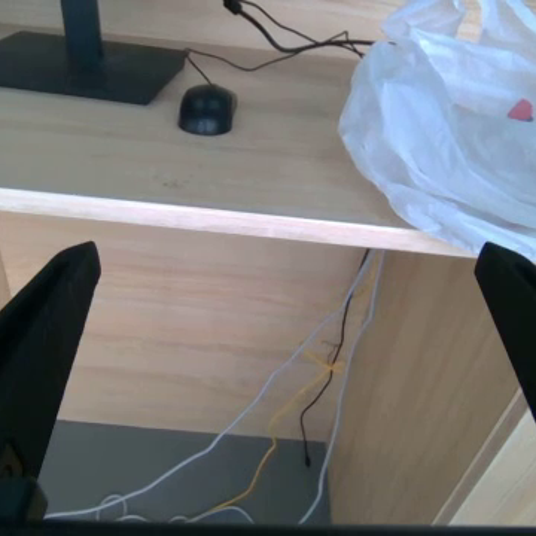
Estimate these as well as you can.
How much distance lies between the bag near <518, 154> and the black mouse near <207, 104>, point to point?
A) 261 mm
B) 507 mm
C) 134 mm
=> A
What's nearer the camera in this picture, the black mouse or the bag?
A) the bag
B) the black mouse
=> A
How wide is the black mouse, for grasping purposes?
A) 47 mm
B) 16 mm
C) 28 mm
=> A
